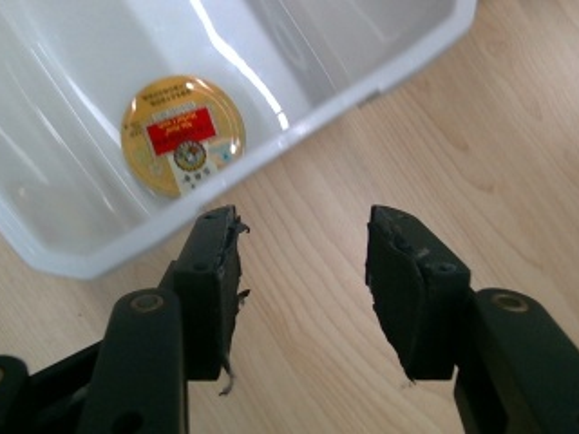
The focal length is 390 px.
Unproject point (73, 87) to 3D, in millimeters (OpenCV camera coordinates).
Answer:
(-134, -80, 237)

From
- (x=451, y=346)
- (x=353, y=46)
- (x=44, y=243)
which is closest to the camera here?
(x=451, y=346)

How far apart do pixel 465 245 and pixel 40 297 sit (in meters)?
0.276

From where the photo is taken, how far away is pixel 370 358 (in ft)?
0.861

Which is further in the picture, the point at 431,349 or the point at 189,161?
the point at 189,161

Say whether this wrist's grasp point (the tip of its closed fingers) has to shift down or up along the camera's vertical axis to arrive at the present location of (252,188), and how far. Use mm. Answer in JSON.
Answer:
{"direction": "up", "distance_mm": 24}

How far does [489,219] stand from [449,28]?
0.132 meters

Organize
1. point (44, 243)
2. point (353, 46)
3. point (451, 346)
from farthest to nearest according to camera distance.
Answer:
point (353, 46) > point (44, 243) > point (451, 346)

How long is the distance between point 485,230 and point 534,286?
0.174 ft

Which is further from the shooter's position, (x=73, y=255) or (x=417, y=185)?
(x=417, y=185)

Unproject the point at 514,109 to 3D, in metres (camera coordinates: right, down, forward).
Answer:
(0.154, -0.074, 0.275)

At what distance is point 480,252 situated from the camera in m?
0.272

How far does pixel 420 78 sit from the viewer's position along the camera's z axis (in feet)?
0.873

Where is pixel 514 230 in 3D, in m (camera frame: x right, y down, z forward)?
(0.154, 0.009, 0.275)

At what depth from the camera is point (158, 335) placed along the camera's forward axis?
0.061 metres

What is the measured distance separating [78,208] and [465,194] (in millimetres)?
252

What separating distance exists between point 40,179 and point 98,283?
7.3cm

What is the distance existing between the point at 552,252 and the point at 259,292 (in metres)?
0.205

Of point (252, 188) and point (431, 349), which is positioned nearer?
point (431, 349)

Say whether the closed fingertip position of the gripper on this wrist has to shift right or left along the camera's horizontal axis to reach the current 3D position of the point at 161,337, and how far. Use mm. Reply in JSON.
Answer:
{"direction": "left", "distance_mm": 24}

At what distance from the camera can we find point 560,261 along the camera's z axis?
0.280 m

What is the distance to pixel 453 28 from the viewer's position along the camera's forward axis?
267 mm

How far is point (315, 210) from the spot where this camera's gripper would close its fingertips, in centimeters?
14.6

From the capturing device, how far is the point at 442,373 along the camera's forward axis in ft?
0.257

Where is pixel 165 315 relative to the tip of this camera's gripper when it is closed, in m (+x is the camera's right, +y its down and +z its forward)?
(-0.025, 0.010, -0.047)

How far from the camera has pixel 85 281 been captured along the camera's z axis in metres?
0.237

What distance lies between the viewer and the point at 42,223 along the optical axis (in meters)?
0.235
